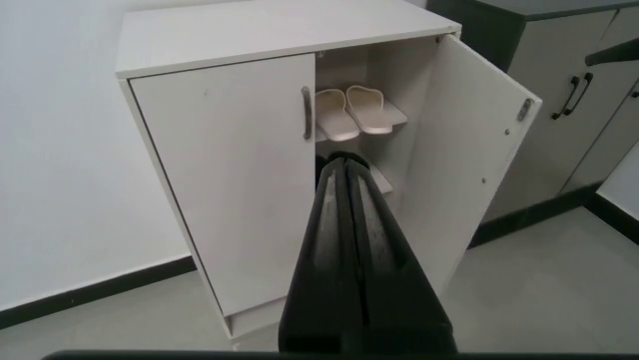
further back: the surface at column 267, row 311 or the surface at column 89, row 180: the surface at column 267, row 311
estimated depth of the surface at column 53, row 283: 36.1in
depth at the surface at column 181, row 132: 18.3in
